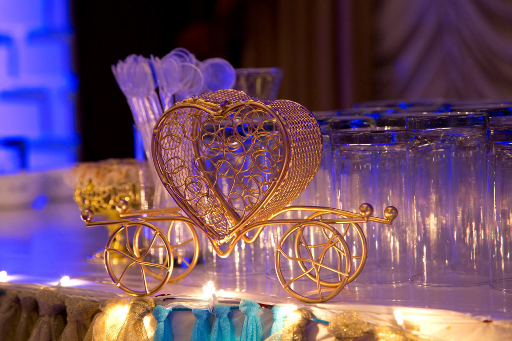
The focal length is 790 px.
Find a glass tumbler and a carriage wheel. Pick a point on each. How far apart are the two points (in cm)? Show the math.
Glass tumbler: pixel (447, 198), depth ≈ 60.3 cm
Carriage wheel: pixel (315, 260), depth ≈ 62.0 cm
Difference in the image plane ≈ 11.1 cm
Depth difference = 62.0 − 60.3 = 1.7 cm
Total distance = √(difference in the image plane² + depth difference²) = √(11.1² + 1.7²) = 11.2 cm
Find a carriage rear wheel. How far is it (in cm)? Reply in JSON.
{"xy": [137, 260], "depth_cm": 62.9}
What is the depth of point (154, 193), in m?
0.753
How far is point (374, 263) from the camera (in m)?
0.627
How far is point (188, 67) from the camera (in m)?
0.691
